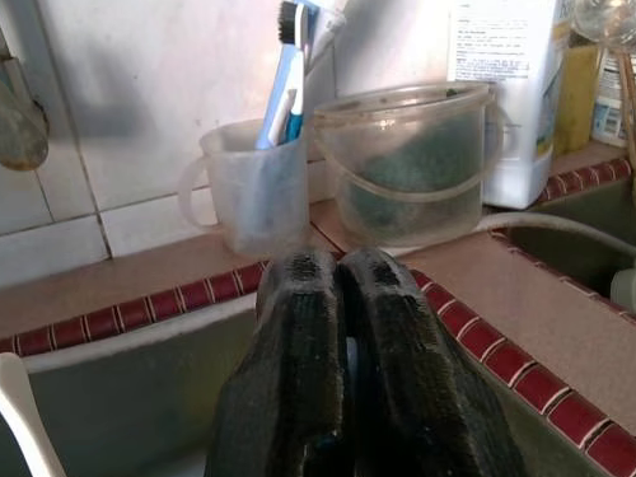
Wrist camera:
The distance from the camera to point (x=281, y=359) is 62 millimetres.
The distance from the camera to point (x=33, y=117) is 263 millimetres.
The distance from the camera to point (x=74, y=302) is 318 millimetres.
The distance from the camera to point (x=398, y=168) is 304 millimetres.
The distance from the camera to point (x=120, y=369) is 295 millimetres.
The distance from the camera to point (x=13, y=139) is 244 millimetres.
